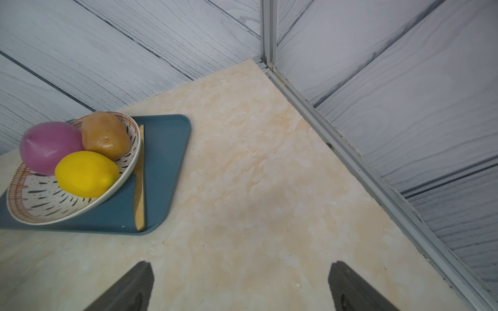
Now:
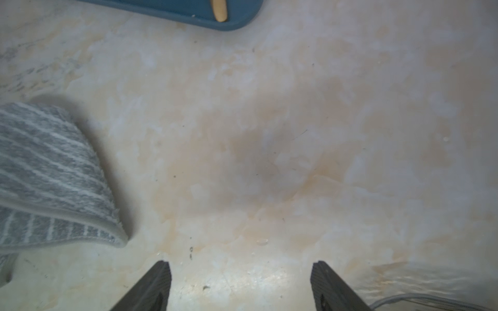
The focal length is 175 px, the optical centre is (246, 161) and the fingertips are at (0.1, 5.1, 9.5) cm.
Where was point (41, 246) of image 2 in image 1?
out of view
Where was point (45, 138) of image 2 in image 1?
out of view
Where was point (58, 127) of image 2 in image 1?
out of view
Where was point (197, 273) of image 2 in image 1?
out of view
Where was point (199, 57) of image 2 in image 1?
[124, 254]
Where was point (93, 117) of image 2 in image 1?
out of view
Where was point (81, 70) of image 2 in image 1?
[23, 285]
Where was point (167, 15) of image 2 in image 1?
[102, 232]
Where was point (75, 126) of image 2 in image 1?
out of view
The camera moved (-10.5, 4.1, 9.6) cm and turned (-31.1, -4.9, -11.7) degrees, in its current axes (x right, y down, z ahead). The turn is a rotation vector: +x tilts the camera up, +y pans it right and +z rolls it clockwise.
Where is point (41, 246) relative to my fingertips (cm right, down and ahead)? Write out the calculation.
In image 1: out of view, so can't triangulate
Estimated depth ≈ 17.4 cm
Right of the camera ≈ -20.5 cm
Down from the camera ≈ 7.8 cm
From the fingertips = (right, down, depth) − fingertips = (-20.5, 7.8, 17.4) − (0.1, 5.1, 9.5) = (-20.6, 2.7, 7.9) cm
Between the fingers? no
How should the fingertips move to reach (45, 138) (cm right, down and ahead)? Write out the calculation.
In image 1: out of view, so can't triangulate
Estimated depth ≈ 17.0 cm
Right of the camera ≈ -19.7 cm
Down from the camera ≈ -2.2 cm
From the fingertips = (right, down, depth) − fingertips = (-19.7, -2.2, 17.0) − (0.1, 5.1, 9.5) = (-19.8, -7.3, 7.5) cm
Between the fingers? no
